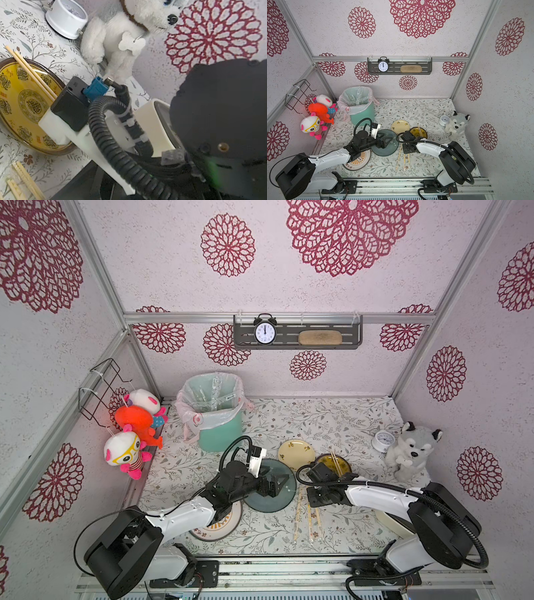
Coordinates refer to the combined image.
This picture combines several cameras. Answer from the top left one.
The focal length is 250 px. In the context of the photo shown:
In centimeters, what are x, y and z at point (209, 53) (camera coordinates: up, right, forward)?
(9.7, 15.2, 67.6)

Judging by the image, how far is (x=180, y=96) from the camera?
180 mm

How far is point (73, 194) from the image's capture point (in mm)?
238

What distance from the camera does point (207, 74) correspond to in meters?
0.180

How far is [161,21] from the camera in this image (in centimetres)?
50.7

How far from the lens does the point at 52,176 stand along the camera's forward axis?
0.291 m

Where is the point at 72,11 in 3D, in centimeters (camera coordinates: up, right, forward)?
(18.0, -12.8, 54.1)

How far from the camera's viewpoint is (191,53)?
0.685 meters

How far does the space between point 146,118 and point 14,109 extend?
238 mm

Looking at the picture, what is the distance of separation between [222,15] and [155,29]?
0.638 feet

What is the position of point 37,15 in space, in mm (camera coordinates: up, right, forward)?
(163, -186, 483)

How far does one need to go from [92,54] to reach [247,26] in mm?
317

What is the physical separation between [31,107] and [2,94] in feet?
0.162

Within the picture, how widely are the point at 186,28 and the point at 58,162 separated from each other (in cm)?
47.3

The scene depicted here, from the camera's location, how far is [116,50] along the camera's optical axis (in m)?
0.552

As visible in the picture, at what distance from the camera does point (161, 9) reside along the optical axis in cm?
50.0

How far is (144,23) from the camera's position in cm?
52.2

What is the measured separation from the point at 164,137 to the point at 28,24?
0.972ft
